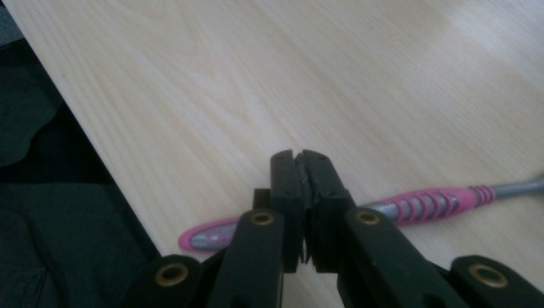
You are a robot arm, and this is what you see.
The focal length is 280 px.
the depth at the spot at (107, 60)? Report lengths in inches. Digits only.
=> 5.6
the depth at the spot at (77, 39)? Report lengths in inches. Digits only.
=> 5.8
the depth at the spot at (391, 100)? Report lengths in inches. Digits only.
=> 5.6
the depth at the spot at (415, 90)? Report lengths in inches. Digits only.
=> 5.7
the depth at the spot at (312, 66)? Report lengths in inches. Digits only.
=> 5.8
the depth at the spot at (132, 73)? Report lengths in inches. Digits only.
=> 5.6
